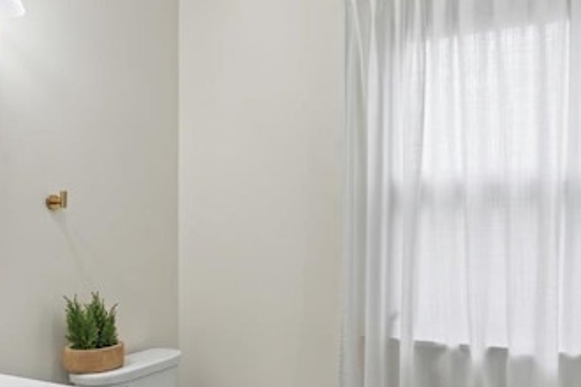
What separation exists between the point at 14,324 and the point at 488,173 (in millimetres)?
1560

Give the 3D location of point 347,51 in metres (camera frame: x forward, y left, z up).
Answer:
(1.97, -0.21, 0.49)

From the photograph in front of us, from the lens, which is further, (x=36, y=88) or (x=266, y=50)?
(x=266, y=50)

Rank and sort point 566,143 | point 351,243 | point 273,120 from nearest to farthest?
1. point 566,143
2. point 351,243
3. point 273,120

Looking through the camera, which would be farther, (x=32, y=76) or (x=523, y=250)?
(x=32, y=76)

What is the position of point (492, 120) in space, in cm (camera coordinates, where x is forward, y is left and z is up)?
(170, -64, 23)

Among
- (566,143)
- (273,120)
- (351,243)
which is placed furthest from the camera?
(273,120)

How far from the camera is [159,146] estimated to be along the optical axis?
239 cm

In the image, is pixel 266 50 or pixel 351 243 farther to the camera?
pixel 266 50

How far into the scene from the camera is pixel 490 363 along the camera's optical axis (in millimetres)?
1656

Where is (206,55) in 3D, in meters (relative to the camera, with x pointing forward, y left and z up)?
(2.44, 0.34, 0.57)

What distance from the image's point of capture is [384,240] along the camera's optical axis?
1.82m

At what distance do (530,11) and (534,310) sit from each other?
2.99ft

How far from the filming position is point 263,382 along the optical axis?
2.19 m

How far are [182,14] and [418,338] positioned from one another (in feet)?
5.61

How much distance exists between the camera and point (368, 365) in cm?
180

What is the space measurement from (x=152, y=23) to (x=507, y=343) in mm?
1855

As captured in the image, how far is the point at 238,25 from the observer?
237 cm

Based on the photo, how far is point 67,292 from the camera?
197 cm

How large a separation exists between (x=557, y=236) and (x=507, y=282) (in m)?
0.20

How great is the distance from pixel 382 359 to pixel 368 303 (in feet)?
0.64

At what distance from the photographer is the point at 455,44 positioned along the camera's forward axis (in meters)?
1.77

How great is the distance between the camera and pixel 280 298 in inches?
85.7
